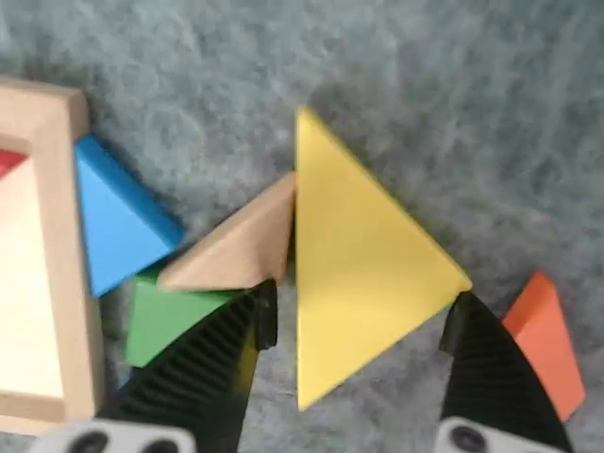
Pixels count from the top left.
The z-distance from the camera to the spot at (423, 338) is 13.3 centimetres.
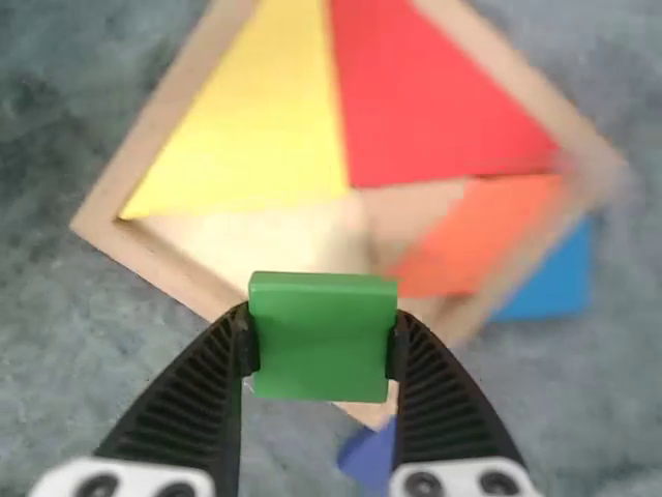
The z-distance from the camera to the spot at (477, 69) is 13.0 centimetres.
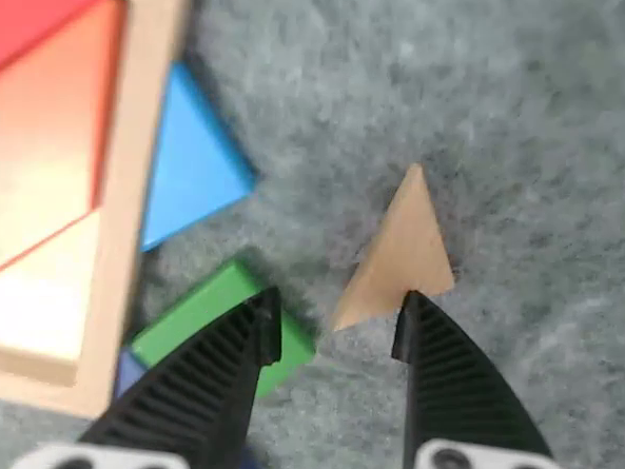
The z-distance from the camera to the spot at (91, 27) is 9.9 centimetres.
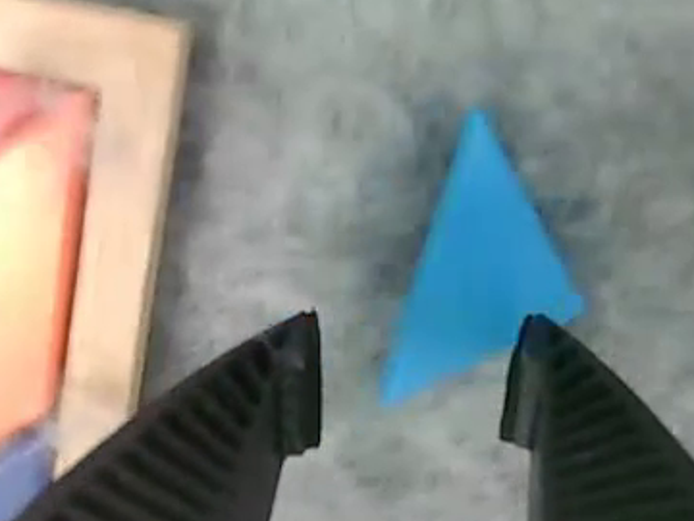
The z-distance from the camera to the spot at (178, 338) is 13.9 centimetres.
